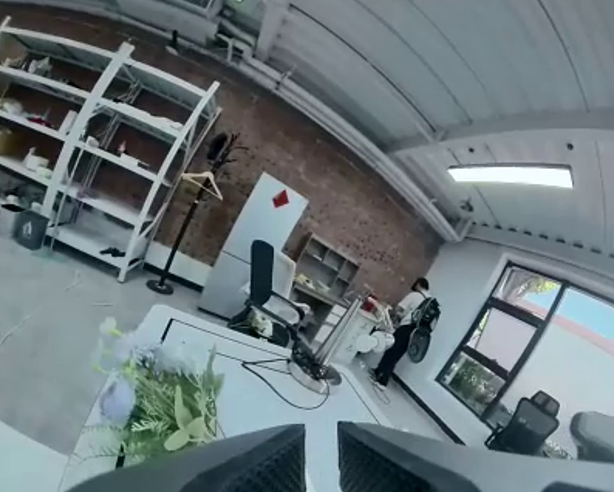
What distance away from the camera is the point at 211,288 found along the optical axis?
219.1 centimetres

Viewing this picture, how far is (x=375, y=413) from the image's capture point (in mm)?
472

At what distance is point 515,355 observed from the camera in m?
2.102

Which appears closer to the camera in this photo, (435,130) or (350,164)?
(435,130)

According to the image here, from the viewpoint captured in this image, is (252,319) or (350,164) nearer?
(252,319)

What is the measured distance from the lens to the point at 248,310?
1.329 m

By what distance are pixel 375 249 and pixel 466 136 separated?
1932mm

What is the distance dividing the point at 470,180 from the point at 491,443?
102.36 inches

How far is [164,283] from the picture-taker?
87.18 inches

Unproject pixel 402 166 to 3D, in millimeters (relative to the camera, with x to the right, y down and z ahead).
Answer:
(1375, -1217, 3336)

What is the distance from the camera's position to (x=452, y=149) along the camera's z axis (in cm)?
234.6

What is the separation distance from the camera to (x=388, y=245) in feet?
11.373

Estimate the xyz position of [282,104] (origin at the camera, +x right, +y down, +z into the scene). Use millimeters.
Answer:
(-300, -1701, 2730)

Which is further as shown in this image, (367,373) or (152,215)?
(367,373)

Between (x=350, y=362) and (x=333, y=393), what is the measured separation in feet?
9.161

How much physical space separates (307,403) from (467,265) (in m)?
3.779

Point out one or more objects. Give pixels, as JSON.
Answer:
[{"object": "flowers", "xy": [166, 398]}]

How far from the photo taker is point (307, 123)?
9.356 ft
